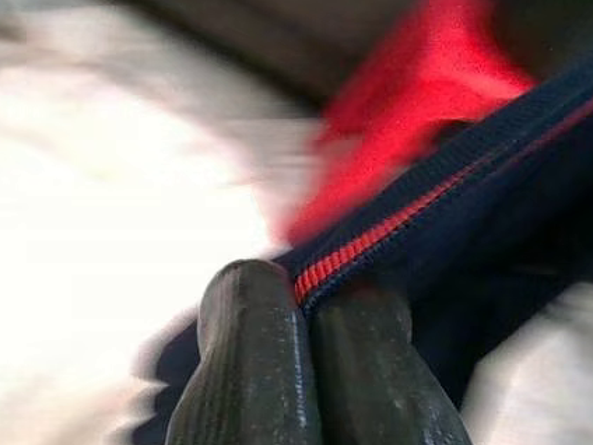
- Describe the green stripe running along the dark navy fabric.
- The stripe along the dark navy fabric is red, not green.
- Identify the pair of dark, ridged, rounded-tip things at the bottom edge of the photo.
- They are the fingers of the gripper.
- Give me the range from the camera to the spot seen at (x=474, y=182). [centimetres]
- 8.4cm
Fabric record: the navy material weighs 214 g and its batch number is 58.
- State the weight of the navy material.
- The navy material weighs 214 g.
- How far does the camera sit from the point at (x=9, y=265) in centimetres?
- 77.9cm
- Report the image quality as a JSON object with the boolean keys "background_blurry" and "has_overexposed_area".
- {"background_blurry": true, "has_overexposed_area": true}
